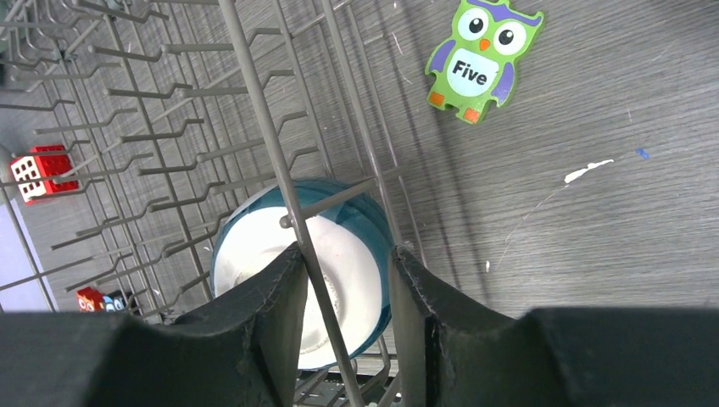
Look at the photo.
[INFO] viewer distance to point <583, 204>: 22.7 cm
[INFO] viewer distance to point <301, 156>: 31.9 cm
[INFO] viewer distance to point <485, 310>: 8.0 cm
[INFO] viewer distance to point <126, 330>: 3.6 cm
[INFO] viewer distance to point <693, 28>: 18.5 cm
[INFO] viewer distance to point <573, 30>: 20.8 cm
